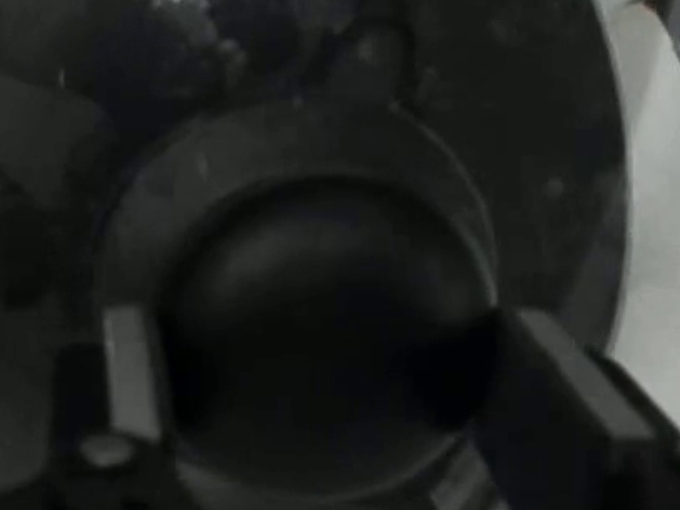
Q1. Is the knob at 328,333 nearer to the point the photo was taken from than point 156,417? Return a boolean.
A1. False

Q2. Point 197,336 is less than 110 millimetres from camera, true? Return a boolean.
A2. False

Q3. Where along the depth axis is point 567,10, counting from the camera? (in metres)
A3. 0.23 metres

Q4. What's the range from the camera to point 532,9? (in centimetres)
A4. 23 centimetres

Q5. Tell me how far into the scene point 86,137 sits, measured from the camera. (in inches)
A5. 8 inches

